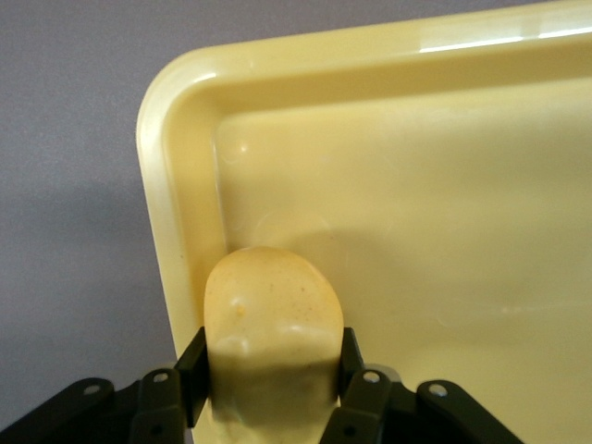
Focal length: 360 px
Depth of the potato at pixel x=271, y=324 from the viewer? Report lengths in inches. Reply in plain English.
Seen from the camera, the potato at pixel x=271, y=324 lies at a depth of 4.8 inches.

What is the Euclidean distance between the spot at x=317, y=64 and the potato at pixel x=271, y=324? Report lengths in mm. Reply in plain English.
The spot at x=317, y=64 and the potato at pixel x=271, y=324 are 102 millimeters apart.

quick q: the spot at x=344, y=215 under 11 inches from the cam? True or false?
true

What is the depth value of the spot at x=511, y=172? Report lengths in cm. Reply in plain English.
From the viewpoint of this photo, the spot at x=511, y=172 is 17.3 centimeters away.

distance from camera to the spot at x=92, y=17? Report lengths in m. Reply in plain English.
The spot at x=92, y=17 sits 0.179 meters from the camera.

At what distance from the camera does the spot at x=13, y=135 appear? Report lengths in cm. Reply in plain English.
In this image, the depth of the spot at x=13, y=135 is roughly 19.9 centimeters.

